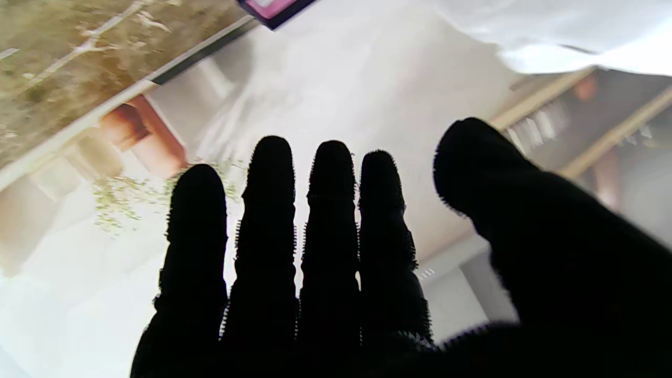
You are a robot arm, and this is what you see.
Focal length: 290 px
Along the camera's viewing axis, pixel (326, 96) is 60.6 centimetres out.
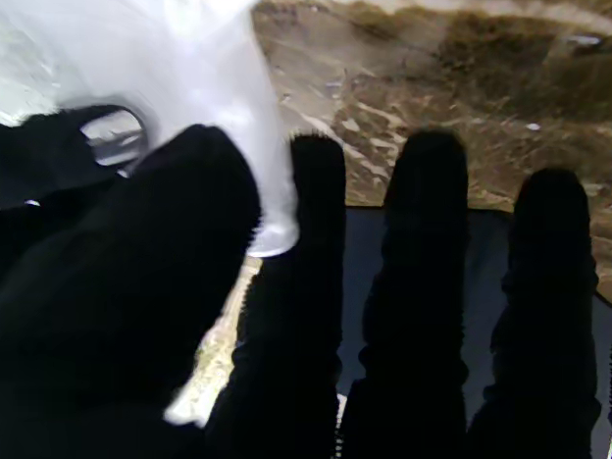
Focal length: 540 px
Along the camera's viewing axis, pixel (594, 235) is 16.7 centimetres out.
